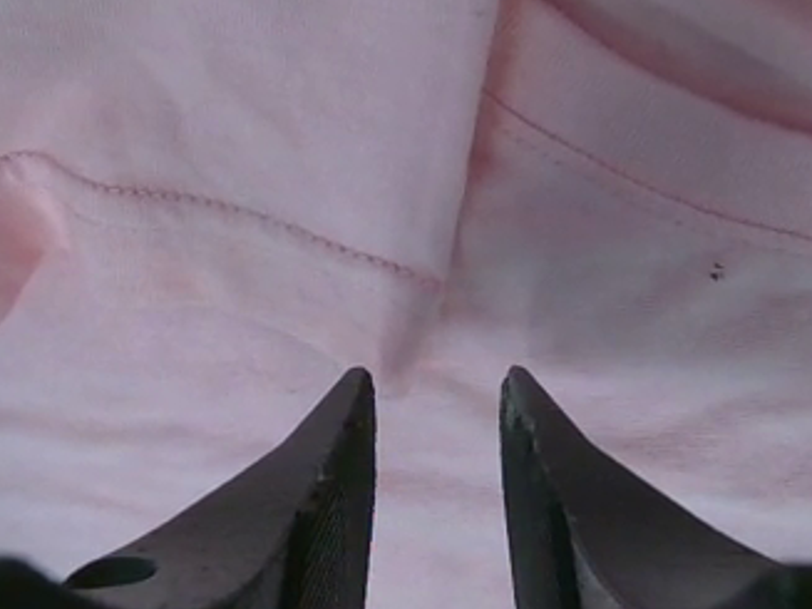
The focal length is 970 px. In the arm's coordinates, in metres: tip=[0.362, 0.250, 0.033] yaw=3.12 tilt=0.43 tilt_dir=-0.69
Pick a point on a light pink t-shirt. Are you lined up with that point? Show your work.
Light pink t-shirt: at (751, 63)
Spot straight below the gripper: (465, 352)
Offset right in the image ≈ 0.037 m
Offset up in the image ≈ 0.057 m
Image right, in the arm's axes = (cos(yaw), sin(yaw)) = (cos(3.12), sin(3.12)) = (-1.000, 0.022)
Image up, in the arm's axes = (-sin(yaw), cos(yaw)) = (-0.022, -1.000)
Move = offset right × image right + offset up × image up = 0.037 × (-1.000, 0.022) + 0.057 × (-0.022, -1.000) = (-0.038, -0.056) m
Target = tip + move = (0.362, 0.250) + (-0.038, -0.056) = (0.324, 0.194) m
Distance to move = √((-0.038)² + (-0.056)²) = 0.068 m
Lined up (within 0.02 m)? 0.068 ≥ 0.02, so no
